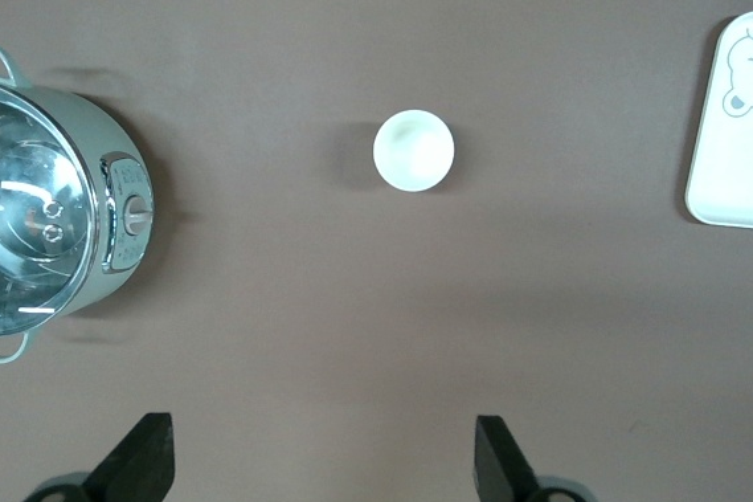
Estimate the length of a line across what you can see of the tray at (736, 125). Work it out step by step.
Actual span: about 21.3 cm
Opposite edges: (729, 23), (729, 225)
Span in pixels = 225 - 23 = 202 px
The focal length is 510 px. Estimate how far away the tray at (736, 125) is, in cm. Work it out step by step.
Distance = focal length * actual span / span in pixels = 510 * 21.3 / 202 = 53.8 cm
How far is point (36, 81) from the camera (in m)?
0.582
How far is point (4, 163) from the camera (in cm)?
54.1
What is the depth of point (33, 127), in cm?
51.7
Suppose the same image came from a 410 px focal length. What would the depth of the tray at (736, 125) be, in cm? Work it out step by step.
Distance = focal length * actual span / span in pixels = 410 * 21.3 / 202 = 43.2 cm
